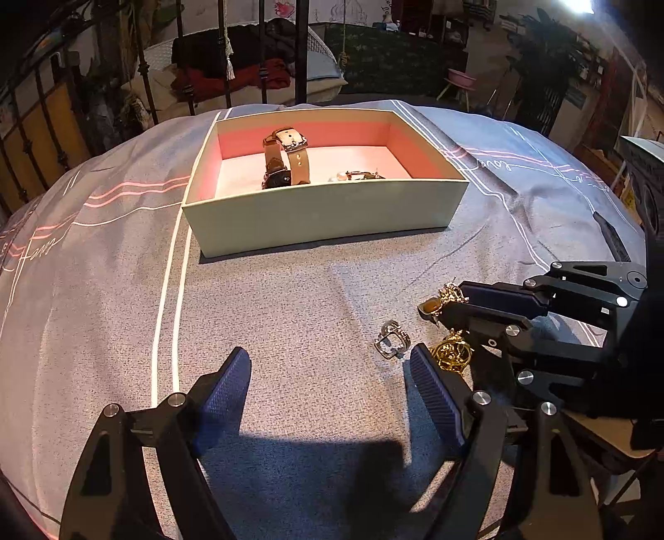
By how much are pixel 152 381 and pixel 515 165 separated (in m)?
0.456

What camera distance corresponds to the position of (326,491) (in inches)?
3.30

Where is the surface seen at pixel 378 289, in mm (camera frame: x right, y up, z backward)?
(28, -6, -154)

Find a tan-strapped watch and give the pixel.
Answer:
(286,160)

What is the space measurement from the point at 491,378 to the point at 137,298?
0.226 metres

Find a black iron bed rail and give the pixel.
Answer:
(261, 50)

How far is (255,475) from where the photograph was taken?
0.282 feet

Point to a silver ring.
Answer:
[392,339]

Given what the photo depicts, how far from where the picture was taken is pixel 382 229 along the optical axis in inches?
7.21

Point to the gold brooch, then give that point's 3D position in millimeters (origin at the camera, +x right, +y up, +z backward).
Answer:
(444, 297), at (67, -10, -141)

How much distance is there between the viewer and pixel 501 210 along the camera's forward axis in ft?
0.678

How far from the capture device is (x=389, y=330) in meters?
0.137

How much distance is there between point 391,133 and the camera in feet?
0.830

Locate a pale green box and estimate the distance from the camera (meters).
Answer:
(324, 212), 0.157 meters

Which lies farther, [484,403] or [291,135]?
[291,135]

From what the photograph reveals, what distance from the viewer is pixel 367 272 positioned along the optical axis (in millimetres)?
163

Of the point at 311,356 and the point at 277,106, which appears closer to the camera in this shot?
the point at 311,356

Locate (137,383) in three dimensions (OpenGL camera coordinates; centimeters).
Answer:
(-10.7, -5.7, -10.1)

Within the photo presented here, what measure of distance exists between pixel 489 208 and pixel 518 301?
0.140 m

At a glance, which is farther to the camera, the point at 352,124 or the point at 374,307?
the point at 352,124

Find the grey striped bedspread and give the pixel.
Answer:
(103, 290)

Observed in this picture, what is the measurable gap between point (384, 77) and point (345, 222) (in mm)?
2564

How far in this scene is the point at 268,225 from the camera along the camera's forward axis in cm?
15.5
